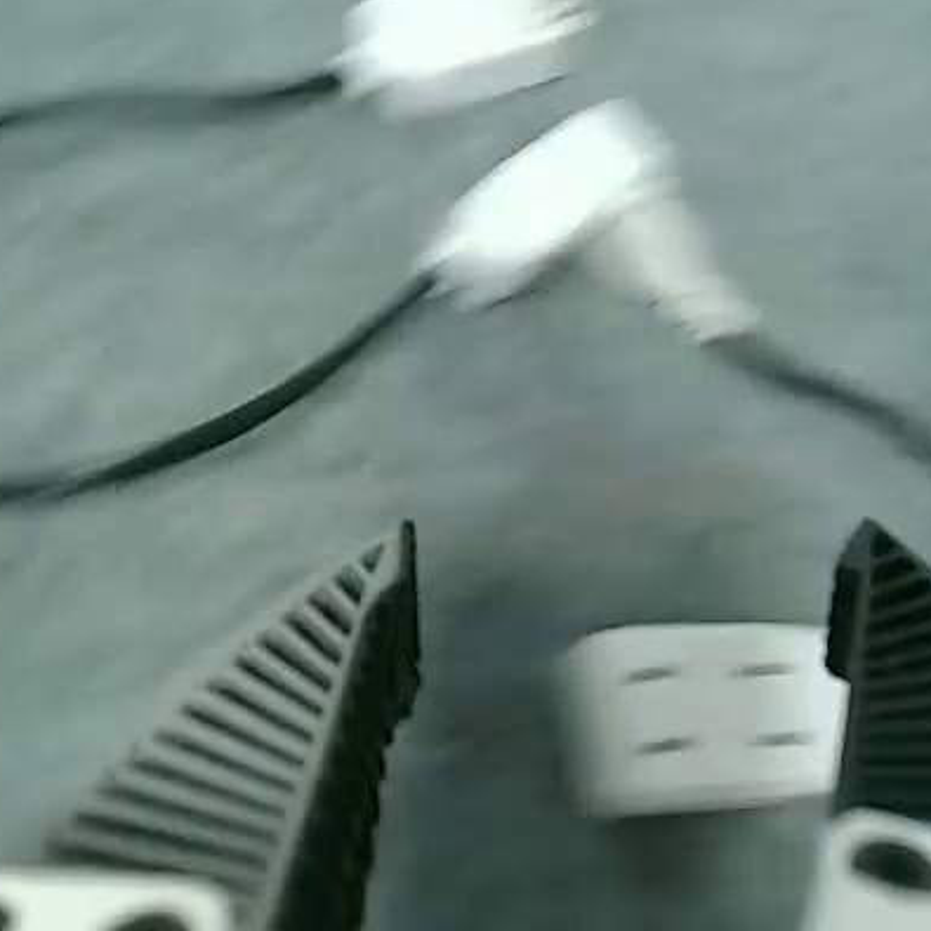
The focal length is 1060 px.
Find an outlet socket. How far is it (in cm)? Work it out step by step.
Pixel: (696, 720)
Opposite edges: (699, 624), (708, 812)
Apparent size = √((708 − 699)² + (812 − 624)²) = 188 px
Real size ≈ 3.1 cm
Depth = focal length × real size / apparent size = 1060 × 3.1 / 188 = 17.5 cm
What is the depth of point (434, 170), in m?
0.26
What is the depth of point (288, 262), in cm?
23.4
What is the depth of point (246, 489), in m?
0.20
